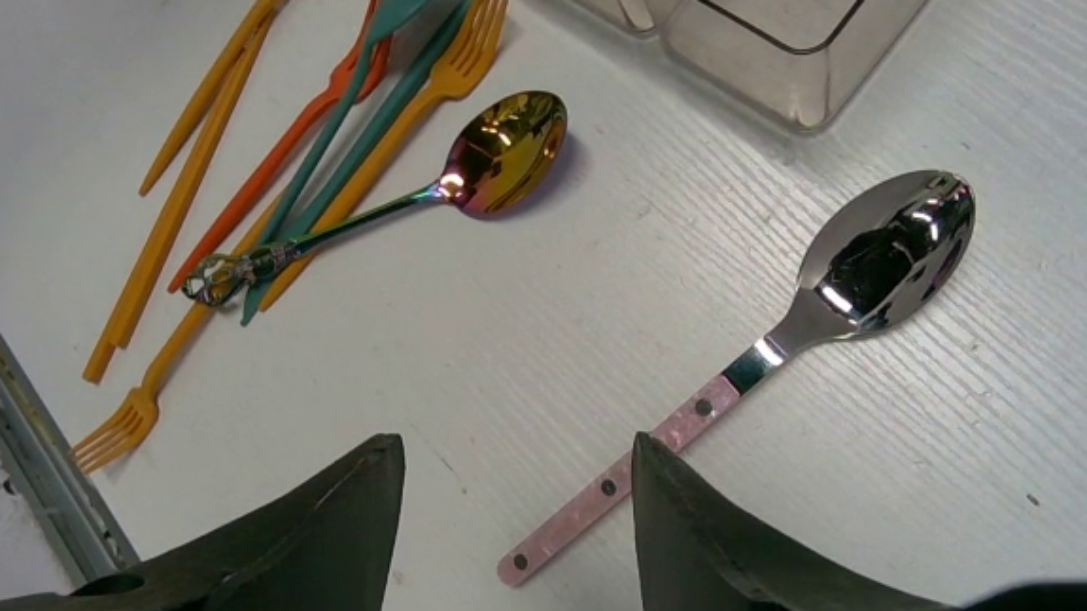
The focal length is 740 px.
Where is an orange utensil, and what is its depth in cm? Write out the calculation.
Pixel: (123, 318)
Opposite edges: (94, 381), (268, 16)
Size in pixels = √((268 - 94)² + (381 - 16)²) = 404 px
True size ≈ 20.7 cm
Distance from the camera = focal length · true size / size in pixels = 740 · 20.7 / 404 = 37.9 cm
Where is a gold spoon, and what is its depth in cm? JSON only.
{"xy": [501, 154], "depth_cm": 28.6}
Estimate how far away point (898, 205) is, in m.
0.23
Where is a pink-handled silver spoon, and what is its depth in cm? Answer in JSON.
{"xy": [893, 246], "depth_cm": 23.4}
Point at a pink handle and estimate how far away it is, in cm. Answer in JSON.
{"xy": [717, 398], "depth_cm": 26.4}
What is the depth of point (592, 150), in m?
0.30
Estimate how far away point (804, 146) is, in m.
0.27
